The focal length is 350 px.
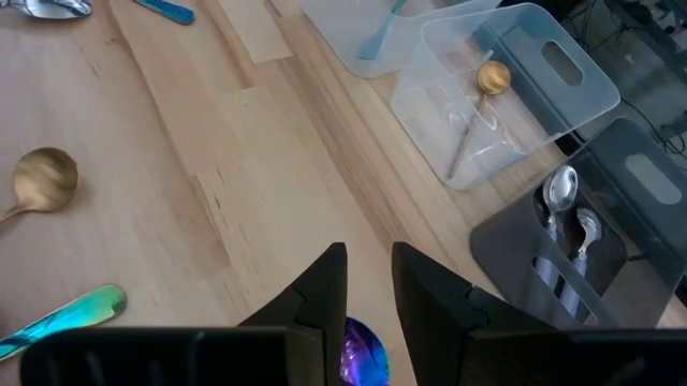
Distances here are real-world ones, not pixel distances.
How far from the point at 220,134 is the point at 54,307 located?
0.503 feet

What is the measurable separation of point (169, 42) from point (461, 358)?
0.333m

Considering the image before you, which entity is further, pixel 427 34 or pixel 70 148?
pixel 427 34

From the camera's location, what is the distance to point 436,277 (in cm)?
8.0

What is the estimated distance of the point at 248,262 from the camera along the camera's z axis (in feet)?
0.791

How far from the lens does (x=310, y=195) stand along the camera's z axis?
278 millimetres

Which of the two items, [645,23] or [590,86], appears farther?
[645,23]

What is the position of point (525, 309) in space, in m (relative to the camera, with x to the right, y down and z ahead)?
(0.150, 0.092, 0.281)

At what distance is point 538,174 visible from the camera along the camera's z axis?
0.374 metres

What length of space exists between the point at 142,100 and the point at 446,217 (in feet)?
0.879

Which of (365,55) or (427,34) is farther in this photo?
(365,55)

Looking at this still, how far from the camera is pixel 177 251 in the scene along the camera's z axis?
0.229 metres

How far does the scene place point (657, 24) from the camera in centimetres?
209.4

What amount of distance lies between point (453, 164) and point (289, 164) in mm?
157

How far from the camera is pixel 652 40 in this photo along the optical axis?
210.9cm

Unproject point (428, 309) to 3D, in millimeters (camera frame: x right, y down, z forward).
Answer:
(20, 26, 79)

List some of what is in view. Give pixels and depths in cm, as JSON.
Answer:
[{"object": "gold spoon", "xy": [493, 78], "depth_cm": 39.1}, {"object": "purple bowl", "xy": [361, 354], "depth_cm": 21.1}]

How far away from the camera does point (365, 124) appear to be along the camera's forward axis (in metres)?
0.329
